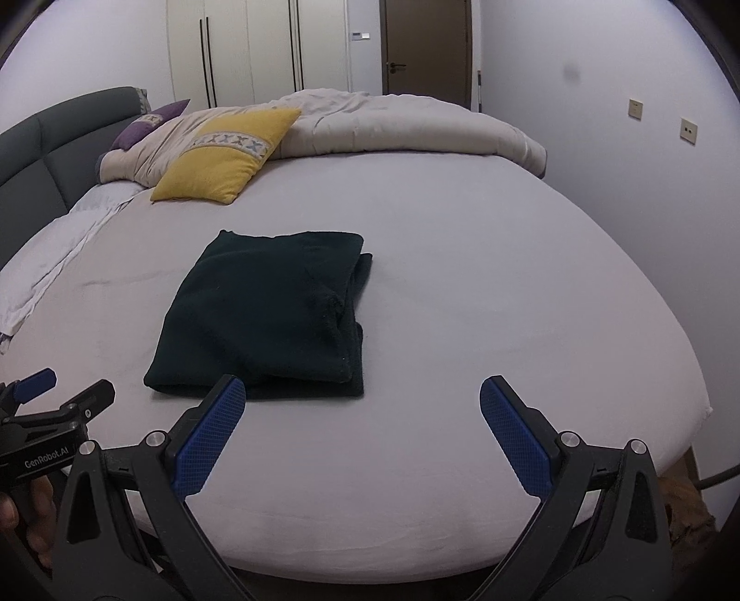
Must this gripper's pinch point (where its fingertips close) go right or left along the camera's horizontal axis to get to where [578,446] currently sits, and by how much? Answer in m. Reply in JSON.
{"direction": "right", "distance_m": 0.066}

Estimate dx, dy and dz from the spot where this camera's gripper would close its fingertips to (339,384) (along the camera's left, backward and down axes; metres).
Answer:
(0.019, -0.117, 0.041)

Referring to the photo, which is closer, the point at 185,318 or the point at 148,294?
the point at 185,318

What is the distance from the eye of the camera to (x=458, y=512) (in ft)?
0.51

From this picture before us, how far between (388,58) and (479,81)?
0.89m

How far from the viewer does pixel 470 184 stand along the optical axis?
1.948 feet

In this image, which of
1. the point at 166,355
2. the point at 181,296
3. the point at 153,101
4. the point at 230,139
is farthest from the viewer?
the point at 153,101

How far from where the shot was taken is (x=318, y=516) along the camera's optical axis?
160mm

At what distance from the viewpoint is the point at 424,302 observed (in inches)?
12.65

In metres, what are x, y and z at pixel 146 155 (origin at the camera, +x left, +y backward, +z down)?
(0.890, -0.830, -0.596)

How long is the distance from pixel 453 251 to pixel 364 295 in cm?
15.7

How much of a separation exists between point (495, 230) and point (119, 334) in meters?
0.62

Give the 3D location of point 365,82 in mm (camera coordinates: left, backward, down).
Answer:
(-43, -1932, -1848)

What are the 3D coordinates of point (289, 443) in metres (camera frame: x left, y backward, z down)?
(0.057, -0.206, 0.118)

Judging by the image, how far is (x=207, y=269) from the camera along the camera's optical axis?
13.26 inches

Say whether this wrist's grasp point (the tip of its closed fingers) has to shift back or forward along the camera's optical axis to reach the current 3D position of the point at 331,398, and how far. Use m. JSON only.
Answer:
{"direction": "forward", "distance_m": 0.108}

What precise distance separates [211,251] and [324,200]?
257 millimetres

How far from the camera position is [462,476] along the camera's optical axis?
175 millimetres

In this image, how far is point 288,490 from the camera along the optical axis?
175 millimetres

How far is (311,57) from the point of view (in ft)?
5.24

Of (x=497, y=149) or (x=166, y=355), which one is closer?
(x=166, y=355)

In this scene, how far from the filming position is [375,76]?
6.470 ft

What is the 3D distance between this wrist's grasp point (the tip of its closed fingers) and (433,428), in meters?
0.12

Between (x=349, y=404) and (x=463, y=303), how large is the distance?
174 mm

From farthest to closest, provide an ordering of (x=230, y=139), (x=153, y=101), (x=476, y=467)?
(x=153, y=101), (x=230, y=139), (x=476, y=467)

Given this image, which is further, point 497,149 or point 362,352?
point 497,149

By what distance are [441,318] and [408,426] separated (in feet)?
0.43
